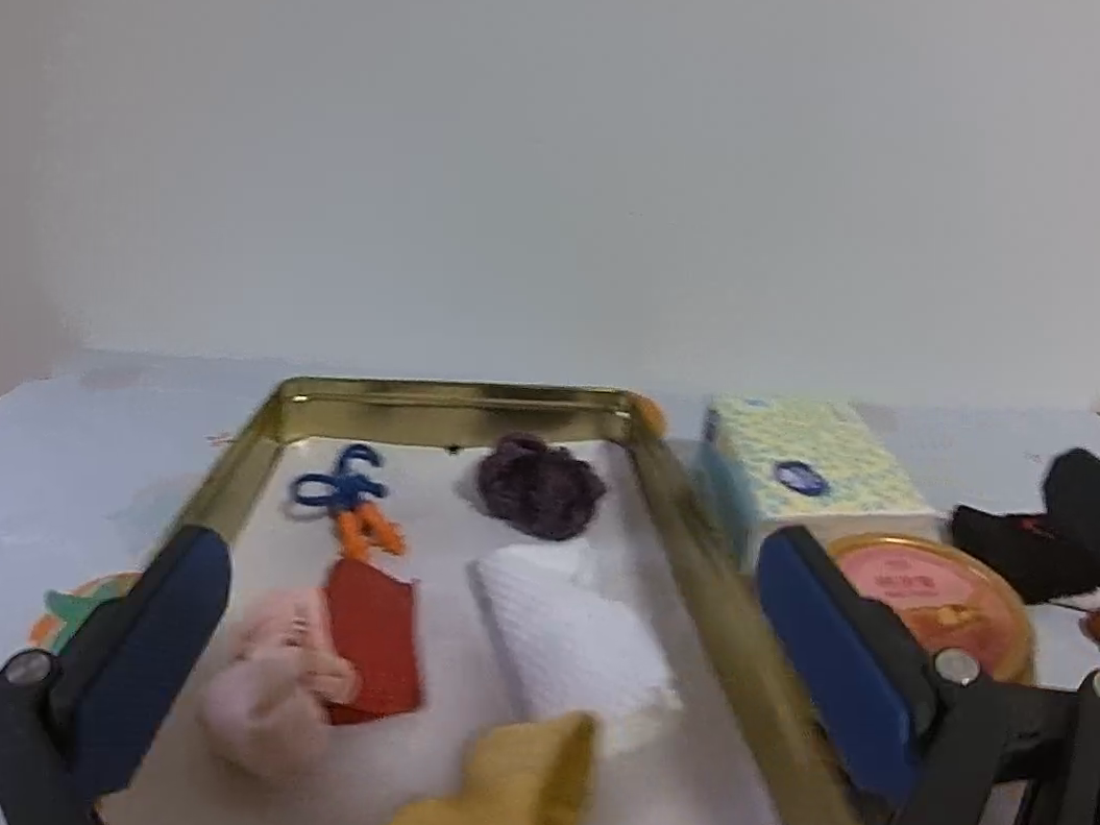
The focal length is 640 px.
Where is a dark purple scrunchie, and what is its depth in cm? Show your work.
Location: (530, 482)
Opposite edges: (482, 462), (593, 512)
Size in the image = sqrt((593 - 482)^2 + (512 - 462)^2) = 122 px
True size: about 5.5 cm
Depth = focal length * true size / size in the image = 640 * 5.5 / 122 = 28.9 cm
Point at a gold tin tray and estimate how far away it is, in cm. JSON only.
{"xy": [367, 411], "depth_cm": 35.0}
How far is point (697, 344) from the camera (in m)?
0.474
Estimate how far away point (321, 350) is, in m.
0.499
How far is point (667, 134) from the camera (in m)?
0.423
